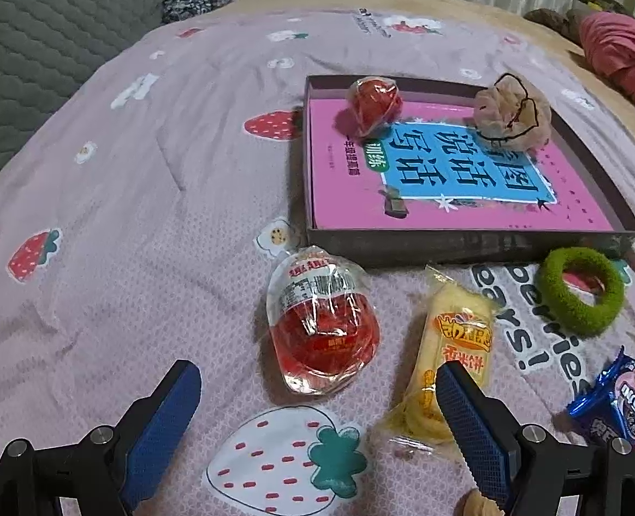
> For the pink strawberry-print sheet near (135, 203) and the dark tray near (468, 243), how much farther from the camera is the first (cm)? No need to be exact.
Looks like 4 centimeters.
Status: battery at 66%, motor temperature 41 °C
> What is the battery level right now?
The battery is at 66%.
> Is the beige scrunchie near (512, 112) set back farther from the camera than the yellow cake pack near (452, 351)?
yes
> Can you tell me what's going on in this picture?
A two-fingered gripper is reaching over a strawberry-patterned cloth with packaged snacks, a fuzzy green ring and a shallow box holding a pink printed sheet or book and a couple of small items.
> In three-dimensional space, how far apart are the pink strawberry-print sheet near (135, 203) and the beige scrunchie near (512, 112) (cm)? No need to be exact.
Best guess: 37 centimeters.
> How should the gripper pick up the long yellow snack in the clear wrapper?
Grip it gently around the middle so the snack inside isn't crushed.
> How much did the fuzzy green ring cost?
Can't tell the price from a photo.
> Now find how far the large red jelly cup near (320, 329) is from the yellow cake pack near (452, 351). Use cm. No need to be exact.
They're about 7 centimeters apart.
